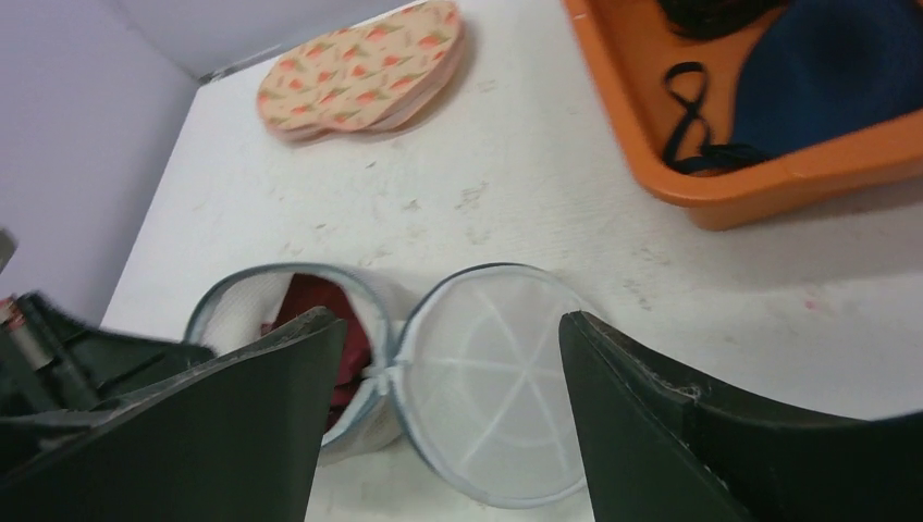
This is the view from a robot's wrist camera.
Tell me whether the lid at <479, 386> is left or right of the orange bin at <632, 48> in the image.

Left.

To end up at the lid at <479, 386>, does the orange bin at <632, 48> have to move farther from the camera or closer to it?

Closer.

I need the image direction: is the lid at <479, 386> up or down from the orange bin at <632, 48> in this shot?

Down.

